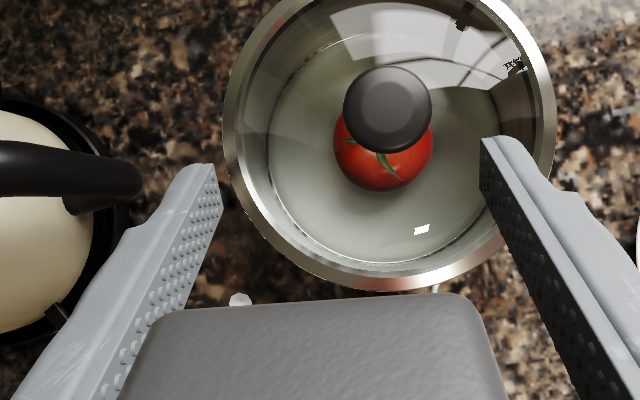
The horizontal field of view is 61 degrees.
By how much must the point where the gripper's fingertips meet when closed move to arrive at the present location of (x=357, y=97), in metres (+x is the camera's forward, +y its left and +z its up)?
(0.077, -0.009, 0.039)

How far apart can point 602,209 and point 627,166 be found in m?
0.034

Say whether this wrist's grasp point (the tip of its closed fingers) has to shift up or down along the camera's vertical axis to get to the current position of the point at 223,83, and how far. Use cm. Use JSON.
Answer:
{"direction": "up", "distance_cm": 7.8}

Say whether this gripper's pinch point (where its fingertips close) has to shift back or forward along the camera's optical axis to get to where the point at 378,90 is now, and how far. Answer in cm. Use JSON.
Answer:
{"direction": "forward", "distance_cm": 7.6}

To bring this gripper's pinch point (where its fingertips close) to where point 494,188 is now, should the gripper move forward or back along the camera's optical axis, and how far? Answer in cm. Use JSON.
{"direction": "back", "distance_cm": 2.4}

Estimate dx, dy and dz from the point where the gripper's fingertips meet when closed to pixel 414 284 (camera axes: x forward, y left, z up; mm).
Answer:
(118, -42, -53)

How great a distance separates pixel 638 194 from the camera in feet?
1.214

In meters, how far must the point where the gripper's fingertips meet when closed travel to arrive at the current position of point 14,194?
0.146

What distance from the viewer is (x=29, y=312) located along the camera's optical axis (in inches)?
13.70

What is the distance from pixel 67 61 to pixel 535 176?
38.4 centimetres

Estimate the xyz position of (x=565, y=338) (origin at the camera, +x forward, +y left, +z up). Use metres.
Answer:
(0.101, -0.046, -0.026)

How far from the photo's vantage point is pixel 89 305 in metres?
0.108

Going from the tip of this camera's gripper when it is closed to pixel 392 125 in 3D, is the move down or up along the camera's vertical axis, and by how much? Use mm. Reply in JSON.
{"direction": "up", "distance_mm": 26}

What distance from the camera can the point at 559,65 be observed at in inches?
14.85

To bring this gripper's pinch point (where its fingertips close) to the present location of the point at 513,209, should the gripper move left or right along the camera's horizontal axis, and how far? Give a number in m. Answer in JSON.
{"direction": "right", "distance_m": 0.038}

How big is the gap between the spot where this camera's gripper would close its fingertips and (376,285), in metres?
0.133

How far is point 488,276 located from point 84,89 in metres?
0.328

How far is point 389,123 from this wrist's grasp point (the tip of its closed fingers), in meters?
0.083

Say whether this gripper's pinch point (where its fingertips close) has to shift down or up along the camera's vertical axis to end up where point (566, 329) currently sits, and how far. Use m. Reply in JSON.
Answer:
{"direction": "down", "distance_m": 0.031}

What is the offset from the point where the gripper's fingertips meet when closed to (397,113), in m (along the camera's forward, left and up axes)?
(0.075, -0.027, 0.031)
